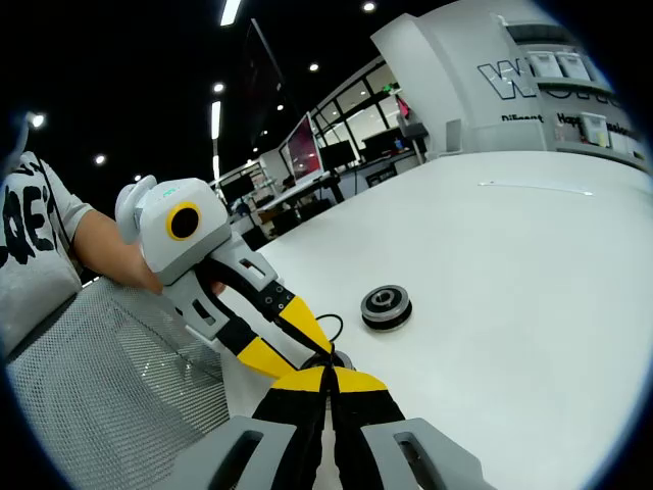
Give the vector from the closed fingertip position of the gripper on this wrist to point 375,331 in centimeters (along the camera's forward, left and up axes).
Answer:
(4.7, -3.6, 0.1)

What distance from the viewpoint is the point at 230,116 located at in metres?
2.673

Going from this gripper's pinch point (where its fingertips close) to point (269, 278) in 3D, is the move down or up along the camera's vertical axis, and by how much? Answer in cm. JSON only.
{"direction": "up", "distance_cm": 4.7}

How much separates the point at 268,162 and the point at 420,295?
5.382 m

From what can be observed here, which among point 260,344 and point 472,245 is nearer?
point 260,344

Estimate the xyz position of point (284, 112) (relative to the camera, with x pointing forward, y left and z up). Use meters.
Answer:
(3.440, 0.871, 2.850)

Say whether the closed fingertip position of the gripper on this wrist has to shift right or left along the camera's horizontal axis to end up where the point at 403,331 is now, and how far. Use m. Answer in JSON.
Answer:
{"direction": "right", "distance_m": 0.056}

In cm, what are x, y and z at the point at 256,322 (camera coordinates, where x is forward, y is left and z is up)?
(26.0, 9.3, -8.1)

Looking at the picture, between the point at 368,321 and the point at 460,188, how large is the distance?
0.419 metres

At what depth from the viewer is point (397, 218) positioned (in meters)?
0.386

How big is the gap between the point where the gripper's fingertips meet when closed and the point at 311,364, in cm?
2.6

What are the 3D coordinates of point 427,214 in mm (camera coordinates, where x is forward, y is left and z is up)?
(350, -174, 79)

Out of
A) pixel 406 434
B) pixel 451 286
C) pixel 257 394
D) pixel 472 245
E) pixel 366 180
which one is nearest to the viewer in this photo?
pixel 406 434

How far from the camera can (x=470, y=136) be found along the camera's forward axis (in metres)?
1.556

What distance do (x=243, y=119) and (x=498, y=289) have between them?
4097mm

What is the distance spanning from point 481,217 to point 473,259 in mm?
116

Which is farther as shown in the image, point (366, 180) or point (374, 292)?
point (366, 180)

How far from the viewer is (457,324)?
139 millimetres

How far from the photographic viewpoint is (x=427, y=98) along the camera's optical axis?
1690mm

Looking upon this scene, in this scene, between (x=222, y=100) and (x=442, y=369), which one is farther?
(x=222, y=100)

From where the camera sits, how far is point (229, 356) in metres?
0.212

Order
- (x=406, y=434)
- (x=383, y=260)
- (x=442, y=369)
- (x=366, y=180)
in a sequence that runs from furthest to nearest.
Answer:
(x=366, y=180), (x=383, y=260), (x=442, y=369), (x=406, y=434)

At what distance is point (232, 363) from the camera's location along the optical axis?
199 millimetres

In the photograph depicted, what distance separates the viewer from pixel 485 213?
266 millimetres

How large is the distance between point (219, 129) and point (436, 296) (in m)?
3.799

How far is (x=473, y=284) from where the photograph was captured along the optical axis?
165mm

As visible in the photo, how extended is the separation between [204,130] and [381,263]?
3796 millimetres
